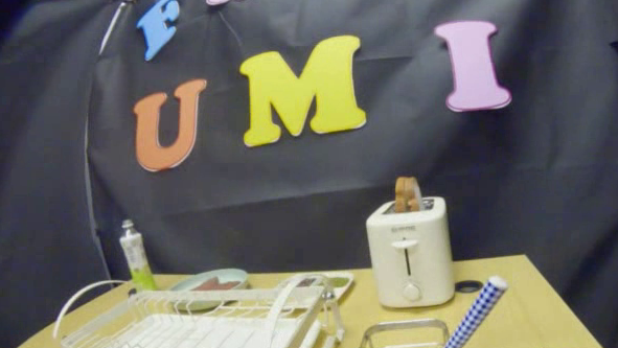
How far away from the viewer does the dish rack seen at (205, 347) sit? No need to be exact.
433 mm
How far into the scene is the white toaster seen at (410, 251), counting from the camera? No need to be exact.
457 mm
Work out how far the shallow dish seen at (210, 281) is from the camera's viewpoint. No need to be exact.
801 mm
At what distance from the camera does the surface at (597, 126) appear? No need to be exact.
615 mm
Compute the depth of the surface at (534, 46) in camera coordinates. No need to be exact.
700 mm
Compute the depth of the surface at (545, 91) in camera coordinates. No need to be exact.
688 mm
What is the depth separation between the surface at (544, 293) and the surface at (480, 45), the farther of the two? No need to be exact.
368 mm
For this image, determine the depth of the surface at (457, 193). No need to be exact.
768 mm
